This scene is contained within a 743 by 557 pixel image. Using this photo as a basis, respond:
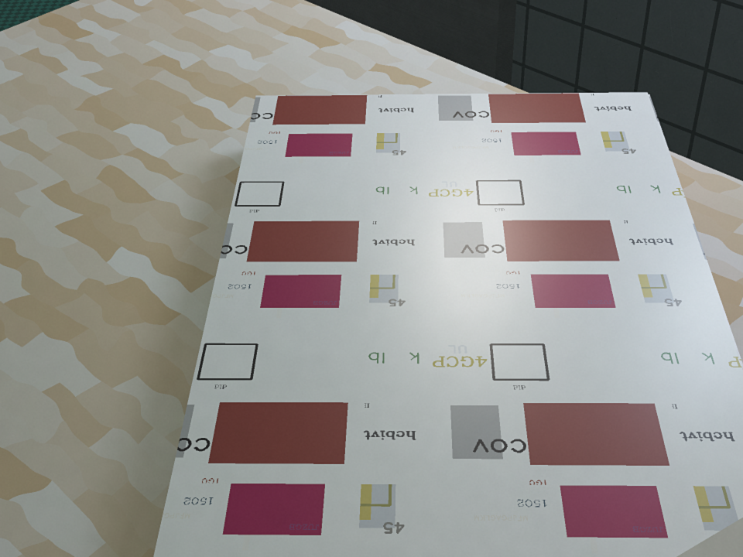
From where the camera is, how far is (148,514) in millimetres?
291

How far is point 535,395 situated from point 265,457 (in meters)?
0.076

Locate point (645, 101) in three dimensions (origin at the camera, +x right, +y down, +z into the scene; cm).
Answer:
(10.8, -6.9, 41.3)

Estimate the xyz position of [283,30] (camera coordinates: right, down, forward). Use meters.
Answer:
(-0.043, -0.121, 0.514)

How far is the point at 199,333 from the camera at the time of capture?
347mm

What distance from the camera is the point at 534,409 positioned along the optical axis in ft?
0.947

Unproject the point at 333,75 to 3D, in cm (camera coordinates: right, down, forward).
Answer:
(-1.7, -9.3, 47.9)

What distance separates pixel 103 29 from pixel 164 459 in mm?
287

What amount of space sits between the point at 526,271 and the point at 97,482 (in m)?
0.146

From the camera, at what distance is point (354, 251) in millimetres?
345

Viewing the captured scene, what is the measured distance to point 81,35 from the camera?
0.516m

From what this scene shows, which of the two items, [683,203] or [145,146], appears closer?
[683,203]

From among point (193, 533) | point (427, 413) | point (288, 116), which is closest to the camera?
point (193, 533)

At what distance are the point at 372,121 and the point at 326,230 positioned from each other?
0.071 metres

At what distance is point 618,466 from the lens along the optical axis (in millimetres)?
273

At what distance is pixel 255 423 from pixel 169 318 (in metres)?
0.080

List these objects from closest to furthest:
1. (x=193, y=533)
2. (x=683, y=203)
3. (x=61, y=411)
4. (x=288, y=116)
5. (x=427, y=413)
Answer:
(x=193, y=533) < (x=427, y=413) < (x=61, y=411) < (x=683, y=203) < (x=288, y=116)

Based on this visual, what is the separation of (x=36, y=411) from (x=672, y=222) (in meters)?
0.214

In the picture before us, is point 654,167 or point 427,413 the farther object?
point 654,167

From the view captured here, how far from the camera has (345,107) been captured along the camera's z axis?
0.415 metres

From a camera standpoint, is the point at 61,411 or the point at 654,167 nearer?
the point at 61,411

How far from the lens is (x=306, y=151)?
392mm

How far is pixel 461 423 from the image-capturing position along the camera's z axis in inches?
11.24
